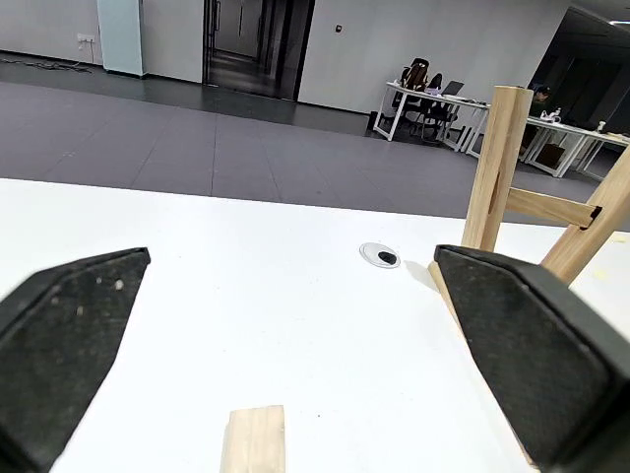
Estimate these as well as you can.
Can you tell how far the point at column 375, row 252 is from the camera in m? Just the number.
0.447

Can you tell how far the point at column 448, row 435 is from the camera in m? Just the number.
0.236

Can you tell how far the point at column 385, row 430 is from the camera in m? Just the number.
0.229

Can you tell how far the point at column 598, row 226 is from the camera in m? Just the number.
0.335

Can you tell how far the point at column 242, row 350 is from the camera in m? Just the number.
0.262

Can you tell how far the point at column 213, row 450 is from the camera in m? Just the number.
0.194

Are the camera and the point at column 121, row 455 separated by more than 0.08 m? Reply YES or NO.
YES

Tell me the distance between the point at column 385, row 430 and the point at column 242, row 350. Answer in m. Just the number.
0.132

